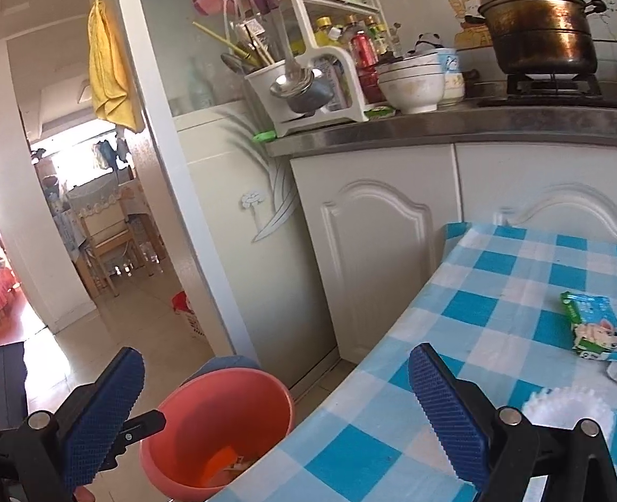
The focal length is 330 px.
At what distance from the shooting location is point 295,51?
1.990 ft

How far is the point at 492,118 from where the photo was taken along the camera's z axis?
0.407 m

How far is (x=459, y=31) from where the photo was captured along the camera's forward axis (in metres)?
0.754

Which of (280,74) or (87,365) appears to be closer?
(280,74)

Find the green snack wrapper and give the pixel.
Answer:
(596, 329)

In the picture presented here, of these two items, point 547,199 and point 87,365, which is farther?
point 87,365

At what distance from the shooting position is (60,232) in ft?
6.510

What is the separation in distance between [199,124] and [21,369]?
0.644 metres

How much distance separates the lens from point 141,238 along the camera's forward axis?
2.539m

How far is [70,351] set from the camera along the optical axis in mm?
1618

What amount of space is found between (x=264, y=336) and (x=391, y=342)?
60.9 centimetres

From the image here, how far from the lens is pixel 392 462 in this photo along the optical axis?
0.206 metres

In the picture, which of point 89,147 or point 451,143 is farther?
point 89,147

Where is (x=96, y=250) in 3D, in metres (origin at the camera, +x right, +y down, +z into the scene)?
(-1.603, -0.013, 2.111)

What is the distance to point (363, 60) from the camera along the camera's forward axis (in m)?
0.656

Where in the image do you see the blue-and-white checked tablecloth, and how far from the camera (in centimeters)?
(355, 478), 20.0 centimeters

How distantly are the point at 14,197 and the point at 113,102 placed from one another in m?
1.886

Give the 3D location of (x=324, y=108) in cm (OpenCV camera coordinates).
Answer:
(3.8, -29.4, 63.0)

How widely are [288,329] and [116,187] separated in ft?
6.376
